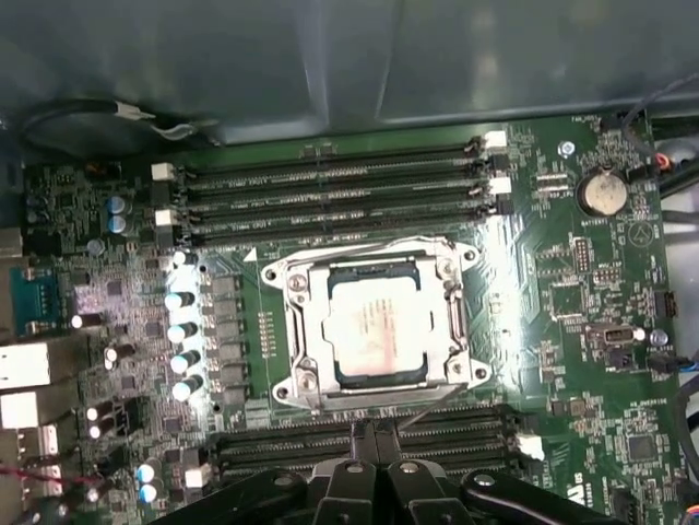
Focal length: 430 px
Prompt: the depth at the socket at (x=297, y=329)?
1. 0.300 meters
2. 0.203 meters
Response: 2

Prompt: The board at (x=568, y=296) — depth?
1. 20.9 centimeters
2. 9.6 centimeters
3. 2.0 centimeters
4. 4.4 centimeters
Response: 1

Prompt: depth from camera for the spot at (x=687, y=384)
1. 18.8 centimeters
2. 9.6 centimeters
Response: 1

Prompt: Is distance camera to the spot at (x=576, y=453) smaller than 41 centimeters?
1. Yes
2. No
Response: 1

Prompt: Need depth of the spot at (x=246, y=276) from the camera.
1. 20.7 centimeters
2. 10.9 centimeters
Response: 1

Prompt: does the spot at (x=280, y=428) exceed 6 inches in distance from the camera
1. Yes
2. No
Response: 1

